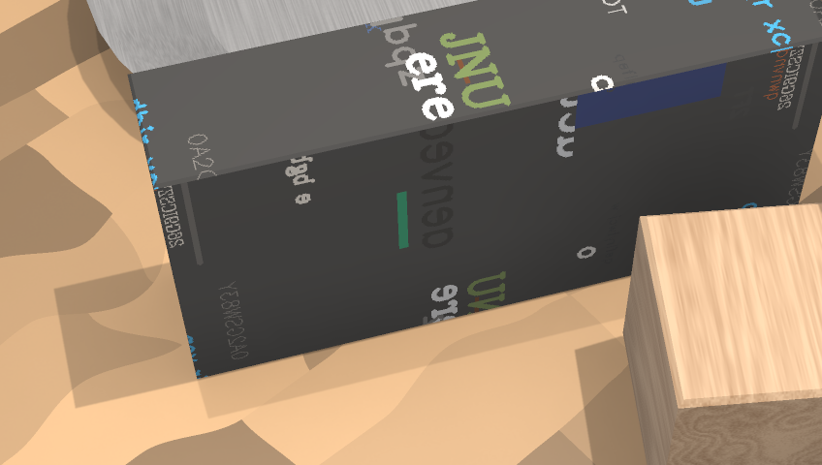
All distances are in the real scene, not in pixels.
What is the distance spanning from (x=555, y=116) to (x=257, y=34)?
0.500 ft

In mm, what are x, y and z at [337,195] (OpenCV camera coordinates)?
(-18, -9, 428)

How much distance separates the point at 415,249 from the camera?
0.455 meters

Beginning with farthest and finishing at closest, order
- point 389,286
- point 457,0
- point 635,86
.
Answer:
point 457,0 > point 389,286 > point 635,86

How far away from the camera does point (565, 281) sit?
487mm

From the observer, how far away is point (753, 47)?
0.429m

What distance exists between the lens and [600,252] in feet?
1.574

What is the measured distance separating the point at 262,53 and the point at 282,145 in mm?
31

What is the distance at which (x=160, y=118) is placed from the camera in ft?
1.375

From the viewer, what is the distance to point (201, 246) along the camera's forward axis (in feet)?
1.408

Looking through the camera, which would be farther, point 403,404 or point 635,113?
point 403,404

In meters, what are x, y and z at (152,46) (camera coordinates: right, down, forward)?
(-0.079, -0.057, 0.529)

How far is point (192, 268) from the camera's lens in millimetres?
435

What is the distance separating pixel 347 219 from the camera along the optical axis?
1.432 ft

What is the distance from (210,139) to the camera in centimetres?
41.5

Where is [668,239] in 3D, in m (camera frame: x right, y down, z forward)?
(0.064, 0.002, 0.431)

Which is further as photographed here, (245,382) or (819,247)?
(245,382)

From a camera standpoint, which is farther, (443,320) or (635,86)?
(443,320)

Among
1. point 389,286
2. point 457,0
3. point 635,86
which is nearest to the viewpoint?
point 635,86

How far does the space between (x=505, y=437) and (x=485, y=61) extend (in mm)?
104

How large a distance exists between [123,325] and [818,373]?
0.195 meters

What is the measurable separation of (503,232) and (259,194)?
0.074m

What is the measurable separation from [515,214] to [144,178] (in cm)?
12.6
